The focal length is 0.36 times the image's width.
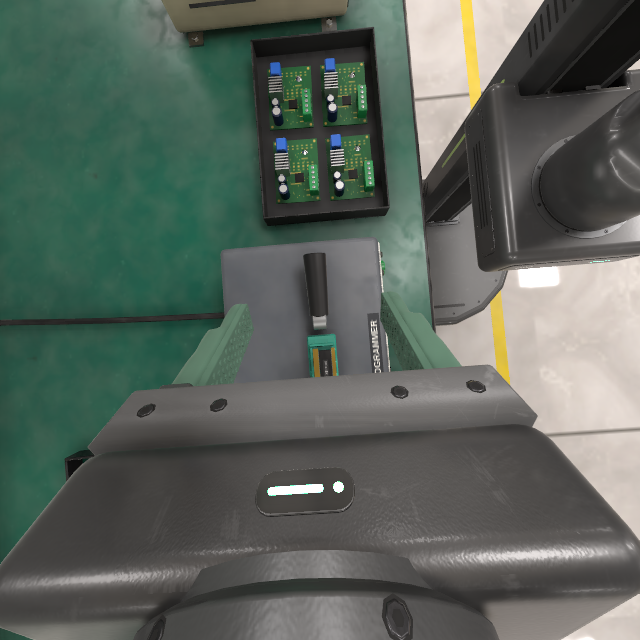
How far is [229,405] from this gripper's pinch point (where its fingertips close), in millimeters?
100

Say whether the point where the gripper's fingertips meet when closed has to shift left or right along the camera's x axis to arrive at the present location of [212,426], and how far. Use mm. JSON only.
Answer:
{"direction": "left", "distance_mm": 25}

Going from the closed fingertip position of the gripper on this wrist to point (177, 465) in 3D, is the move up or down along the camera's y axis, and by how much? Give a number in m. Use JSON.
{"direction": "down", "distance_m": 0.038}

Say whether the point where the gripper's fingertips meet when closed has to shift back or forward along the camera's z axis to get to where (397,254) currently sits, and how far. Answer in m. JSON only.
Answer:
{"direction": "forward", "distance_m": 0.237}

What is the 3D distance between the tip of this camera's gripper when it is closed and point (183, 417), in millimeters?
106

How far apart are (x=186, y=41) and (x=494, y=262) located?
0.634m

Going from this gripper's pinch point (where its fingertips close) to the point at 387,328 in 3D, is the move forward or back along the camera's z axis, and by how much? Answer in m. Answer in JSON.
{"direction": "back", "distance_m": 0.018}

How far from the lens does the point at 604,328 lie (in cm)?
114.7

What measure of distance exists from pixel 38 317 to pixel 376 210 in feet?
1.864

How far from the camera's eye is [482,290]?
918 mm

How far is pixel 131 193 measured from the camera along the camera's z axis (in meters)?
0.415

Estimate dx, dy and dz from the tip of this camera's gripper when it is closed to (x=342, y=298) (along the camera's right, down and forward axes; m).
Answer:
(0.031, -0.021, 0.148)

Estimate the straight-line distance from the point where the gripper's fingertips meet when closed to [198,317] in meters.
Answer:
0.283

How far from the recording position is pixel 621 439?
1131 mm

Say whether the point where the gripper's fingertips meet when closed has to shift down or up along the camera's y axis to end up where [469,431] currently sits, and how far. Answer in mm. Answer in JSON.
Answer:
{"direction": "down", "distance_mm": 31}

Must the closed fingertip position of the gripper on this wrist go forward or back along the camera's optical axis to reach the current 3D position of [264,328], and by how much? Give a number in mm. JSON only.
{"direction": "forward", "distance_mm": 149}

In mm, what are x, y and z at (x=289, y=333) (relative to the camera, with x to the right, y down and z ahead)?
(-38, 17, 312)

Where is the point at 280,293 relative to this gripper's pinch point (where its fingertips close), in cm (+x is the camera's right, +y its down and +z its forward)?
(-4.6, -2.7, 15.0)

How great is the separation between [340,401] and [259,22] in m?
0.616

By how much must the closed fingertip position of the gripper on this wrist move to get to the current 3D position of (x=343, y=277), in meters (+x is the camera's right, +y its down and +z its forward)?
(0.032, -0.047, 0.148)
